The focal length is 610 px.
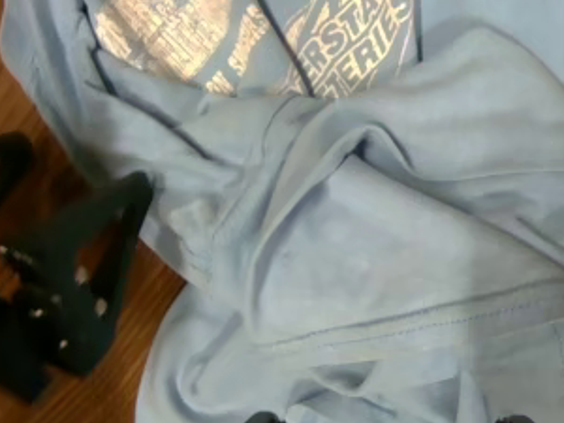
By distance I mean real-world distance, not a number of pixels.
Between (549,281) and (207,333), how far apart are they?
0.176 m

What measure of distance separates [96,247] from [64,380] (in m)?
0.100

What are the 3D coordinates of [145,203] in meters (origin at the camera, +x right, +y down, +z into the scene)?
(-0.061, -0.003, 0.299)

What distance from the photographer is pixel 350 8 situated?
273 mm

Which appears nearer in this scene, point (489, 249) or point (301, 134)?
point (489, 249)

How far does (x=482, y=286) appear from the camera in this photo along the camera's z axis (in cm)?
23.4

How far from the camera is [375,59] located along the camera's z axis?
0.269 m

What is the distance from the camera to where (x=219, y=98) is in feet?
0.966

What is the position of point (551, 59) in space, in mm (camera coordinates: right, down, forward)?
(112, -64, 239)

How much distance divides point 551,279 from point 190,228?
0.156m

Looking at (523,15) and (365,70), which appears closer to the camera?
(523,15)

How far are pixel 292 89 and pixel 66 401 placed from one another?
8.50 inches

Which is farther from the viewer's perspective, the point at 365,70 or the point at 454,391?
the point at 365,70

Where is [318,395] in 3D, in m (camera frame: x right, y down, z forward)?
(0.018, 0.088, 0.290)

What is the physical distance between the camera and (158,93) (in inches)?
11.71

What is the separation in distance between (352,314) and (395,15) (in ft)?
0.427

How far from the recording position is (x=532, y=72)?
23.7 centimetres

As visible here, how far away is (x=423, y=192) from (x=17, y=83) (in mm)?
225

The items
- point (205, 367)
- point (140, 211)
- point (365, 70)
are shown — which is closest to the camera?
point (365, 70)

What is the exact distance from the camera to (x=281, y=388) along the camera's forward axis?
0.302 meters

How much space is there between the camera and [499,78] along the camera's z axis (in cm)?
23.8

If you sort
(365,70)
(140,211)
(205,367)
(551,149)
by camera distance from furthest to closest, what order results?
(205,367)
(140,211)
(365,70)
(551,149)

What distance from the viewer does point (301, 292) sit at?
0.255 metres
